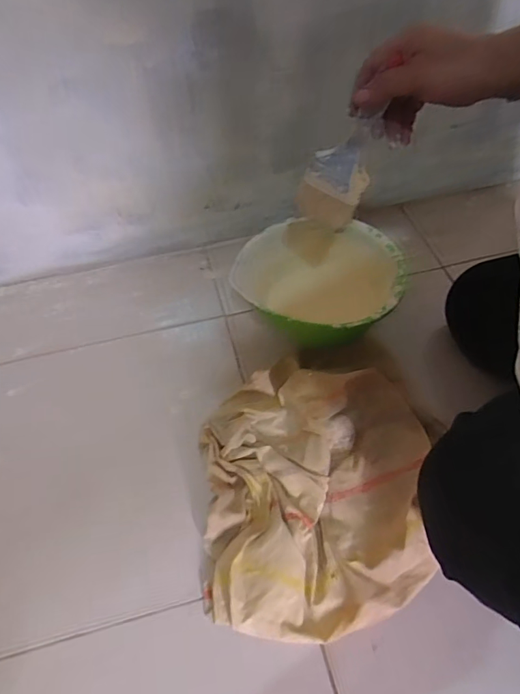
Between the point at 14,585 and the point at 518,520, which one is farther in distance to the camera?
the point at 14,585

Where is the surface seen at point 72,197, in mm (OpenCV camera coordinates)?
(-305, -243, 741)

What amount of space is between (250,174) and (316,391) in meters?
0.42

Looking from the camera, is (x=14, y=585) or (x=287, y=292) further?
(x=287, y=292)

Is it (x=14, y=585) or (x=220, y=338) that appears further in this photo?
(x=220, y=338)

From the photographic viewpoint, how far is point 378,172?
2.866 feet

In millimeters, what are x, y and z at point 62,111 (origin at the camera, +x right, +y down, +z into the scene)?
(-275, -327, 633)

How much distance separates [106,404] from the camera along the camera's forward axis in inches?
27.02

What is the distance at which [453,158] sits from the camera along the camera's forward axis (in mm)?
902

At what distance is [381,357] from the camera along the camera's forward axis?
28.22 inches

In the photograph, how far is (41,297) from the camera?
0.80 metres

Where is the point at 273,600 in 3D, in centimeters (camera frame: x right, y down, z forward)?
(1.5, 27.3, 49.1)

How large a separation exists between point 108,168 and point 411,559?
695 millimetres

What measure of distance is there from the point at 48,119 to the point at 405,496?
690 mm

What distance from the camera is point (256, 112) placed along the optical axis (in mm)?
717

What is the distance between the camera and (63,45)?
1.860ft

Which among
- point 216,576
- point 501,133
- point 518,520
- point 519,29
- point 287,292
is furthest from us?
point 501,133

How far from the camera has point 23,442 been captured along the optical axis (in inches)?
25.58

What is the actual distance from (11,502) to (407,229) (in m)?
0.82

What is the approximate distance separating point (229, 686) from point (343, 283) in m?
0.57

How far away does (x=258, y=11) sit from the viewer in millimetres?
601

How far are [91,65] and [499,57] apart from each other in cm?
49.0

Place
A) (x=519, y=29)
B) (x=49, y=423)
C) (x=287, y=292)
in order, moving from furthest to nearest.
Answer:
(x=287, y=292) > (x=49, y=423) > (x=519, y=29)
